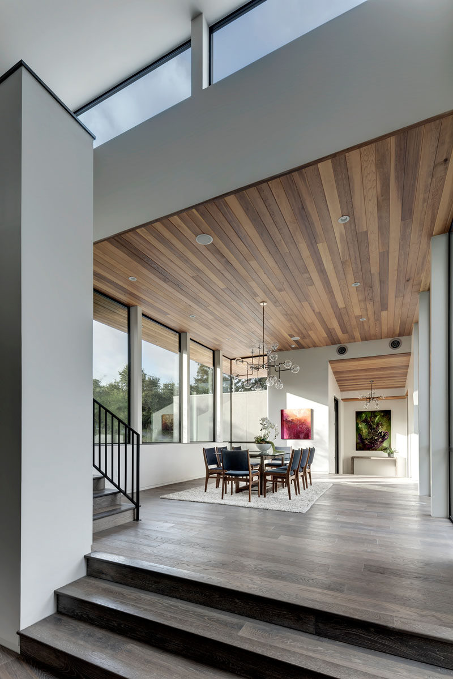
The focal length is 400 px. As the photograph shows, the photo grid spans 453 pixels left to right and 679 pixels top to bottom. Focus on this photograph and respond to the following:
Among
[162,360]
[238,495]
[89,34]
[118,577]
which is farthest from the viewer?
[162,360]

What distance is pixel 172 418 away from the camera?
8.62 metres

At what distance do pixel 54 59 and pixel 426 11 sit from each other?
400 centimetres

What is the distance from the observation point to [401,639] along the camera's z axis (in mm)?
2188

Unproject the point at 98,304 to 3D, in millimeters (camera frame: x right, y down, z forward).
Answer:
(-2161, -596, 6672)

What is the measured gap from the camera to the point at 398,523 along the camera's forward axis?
4590mm

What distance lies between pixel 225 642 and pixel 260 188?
3602 mm

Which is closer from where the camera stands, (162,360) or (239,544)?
(239,544)

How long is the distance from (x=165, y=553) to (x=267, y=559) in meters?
0.86

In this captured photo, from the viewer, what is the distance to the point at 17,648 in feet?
8.96

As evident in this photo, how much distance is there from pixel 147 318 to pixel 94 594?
5.62m

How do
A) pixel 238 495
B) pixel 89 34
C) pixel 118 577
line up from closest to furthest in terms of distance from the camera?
pixel 118 577 → pixel 89 34 → pixel 238 495

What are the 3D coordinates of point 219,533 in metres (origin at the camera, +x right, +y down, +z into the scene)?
(-0.07, 1.98, 4.04)

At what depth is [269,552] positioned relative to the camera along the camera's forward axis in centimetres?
342

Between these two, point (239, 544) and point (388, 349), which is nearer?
point (239, 544)

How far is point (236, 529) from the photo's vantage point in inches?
167

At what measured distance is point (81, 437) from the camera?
3377mm

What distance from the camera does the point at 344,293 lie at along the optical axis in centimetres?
657

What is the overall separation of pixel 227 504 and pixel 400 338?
6173mm

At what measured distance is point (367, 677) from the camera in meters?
2.00

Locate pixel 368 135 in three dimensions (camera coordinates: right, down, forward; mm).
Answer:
(1163, -1673, 3246)

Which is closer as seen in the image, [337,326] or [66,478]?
[66,478]

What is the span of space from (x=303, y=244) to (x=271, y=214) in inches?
32.0
